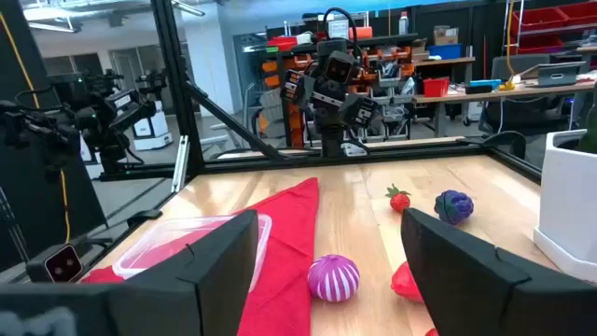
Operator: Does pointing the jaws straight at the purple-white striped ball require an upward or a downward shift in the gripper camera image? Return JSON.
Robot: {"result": "down"}
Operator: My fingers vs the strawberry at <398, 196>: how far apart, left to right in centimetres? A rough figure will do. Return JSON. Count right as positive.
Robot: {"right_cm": 15}
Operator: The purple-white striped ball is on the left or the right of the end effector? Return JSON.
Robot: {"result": "right"}
